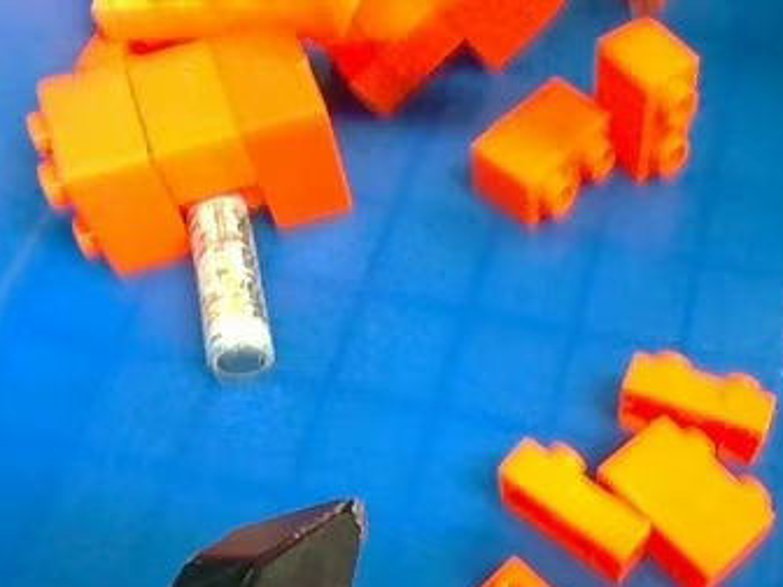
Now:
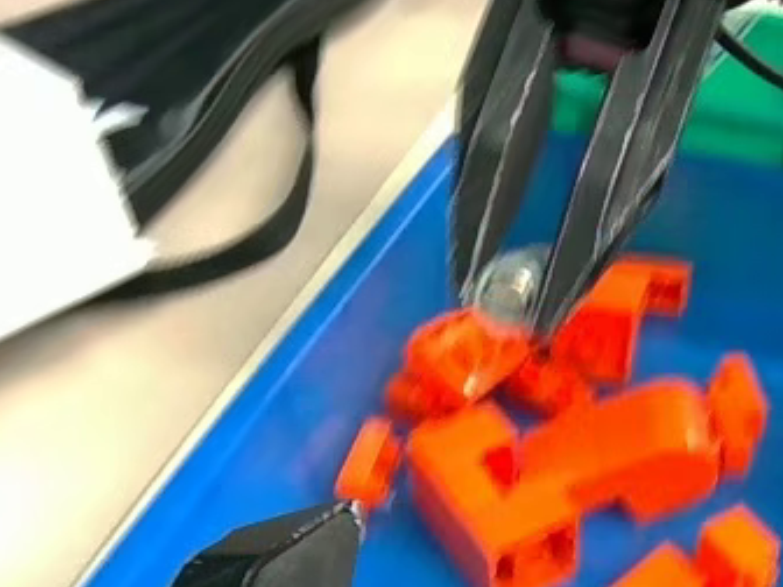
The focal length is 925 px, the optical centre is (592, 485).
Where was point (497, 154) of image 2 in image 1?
out of view
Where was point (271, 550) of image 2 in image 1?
on the gripper
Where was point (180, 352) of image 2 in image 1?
out of view
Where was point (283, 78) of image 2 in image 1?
out of view
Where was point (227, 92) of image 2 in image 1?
out of view
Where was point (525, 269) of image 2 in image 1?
out of view
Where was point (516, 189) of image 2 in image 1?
out of view
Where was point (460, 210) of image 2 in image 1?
out of view
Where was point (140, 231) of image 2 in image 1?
out of view
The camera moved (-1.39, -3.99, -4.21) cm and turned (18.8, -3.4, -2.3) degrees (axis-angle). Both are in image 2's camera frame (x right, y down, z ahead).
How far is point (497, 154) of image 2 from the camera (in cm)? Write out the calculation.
Match in image 1: out of view, so can't triangulate
Depth by eye ≈ 16.5 cm
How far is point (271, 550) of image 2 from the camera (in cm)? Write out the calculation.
Match in image 1: it moves with the camera, so can't triangulate
Depth by eye ≈ 7.9 cm
